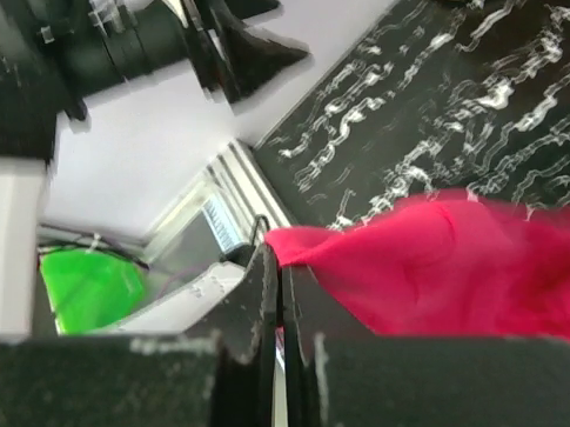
### Say the depth of pixel <128, 71>.
A. 55.1 cm B. 21.1 cm C. 34.1 cm D. 88.9 cm
C. 34.1 cm

### Need the closer of pixel <26, 40> and pixel <488, 399> to the camera.
A. pixel <488, 399> B. pixel <26, 40>
A. pixel <488, 399>

### Between pixel <400, 133> and pixel <208, 179>, what's closest to the camera?
A. pixel <208, 179> B. pixel <400, 133>
B. pixel <400, 133>

### Can you tell how far pixel <230, 111> is from the camera?
A. 137.4 cm B. 77.3 cm
B. 77.3 cm

